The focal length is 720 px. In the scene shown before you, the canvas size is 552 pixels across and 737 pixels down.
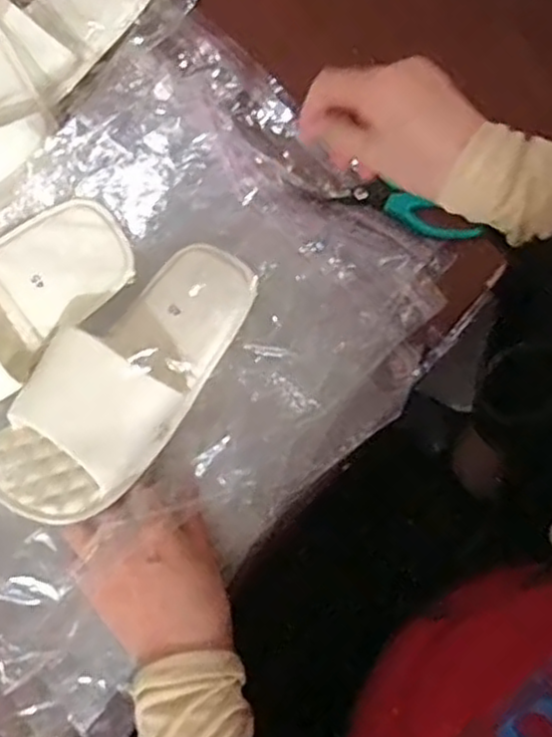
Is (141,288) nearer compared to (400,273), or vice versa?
(400,273)

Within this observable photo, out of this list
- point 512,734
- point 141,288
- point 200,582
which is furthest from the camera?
point 141,288

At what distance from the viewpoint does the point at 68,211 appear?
50.4cm

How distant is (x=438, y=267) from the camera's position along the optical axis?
0.574 meters

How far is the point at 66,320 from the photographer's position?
505mm

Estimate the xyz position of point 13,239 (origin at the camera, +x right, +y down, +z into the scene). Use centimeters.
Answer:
(-19.0, -9.3, 49.2)

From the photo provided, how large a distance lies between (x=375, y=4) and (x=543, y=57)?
0.157 metres

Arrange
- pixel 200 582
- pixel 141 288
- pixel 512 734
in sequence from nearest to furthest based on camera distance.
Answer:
pixel 512 734 < pixel 200 582 < pixel 141 288

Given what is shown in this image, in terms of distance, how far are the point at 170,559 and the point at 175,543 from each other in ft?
0.035

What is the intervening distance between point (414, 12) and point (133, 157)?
1.076 feet

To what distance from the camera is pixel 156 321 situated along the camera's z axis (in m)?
0.521

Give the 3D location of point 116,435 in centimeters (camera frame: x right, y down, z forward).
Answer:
(-10.4, 4.2, 46.2)

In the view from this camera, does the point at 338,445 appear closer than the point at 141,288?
Yes

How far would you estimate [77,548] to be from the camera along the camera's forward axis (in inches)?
18.33

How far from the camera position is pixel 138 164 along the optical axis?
510mm

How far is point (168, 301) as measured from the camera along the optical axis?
0.526 meters

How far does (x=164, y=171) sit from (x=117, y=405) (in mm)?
179

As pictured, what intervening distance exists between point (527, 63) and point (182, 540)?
1.666ft

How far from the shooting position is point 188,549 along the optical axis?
0.453 m

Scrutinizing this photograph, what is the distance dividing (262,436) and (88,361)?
12.8 centimetres

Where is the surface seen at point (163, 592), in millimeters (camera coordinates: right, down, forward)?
(-67, 128, 433)

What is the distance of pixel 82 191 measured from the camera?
50.6 centimetres
